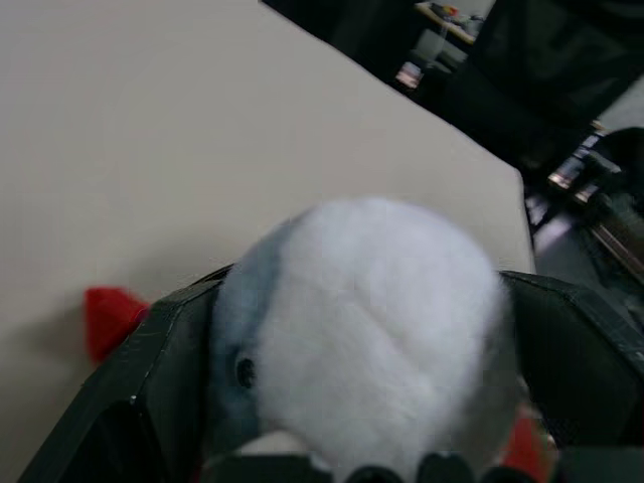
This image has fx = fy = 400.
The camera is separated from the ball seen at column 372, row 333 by 7.0 centimeters.
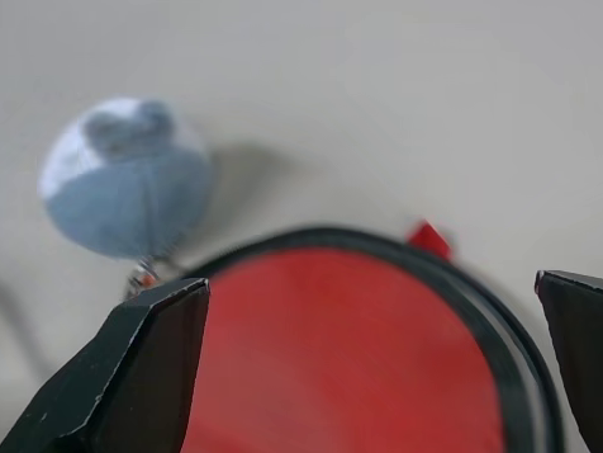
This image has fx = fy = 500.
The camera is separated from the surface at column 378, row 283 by 22.4 centimeters.
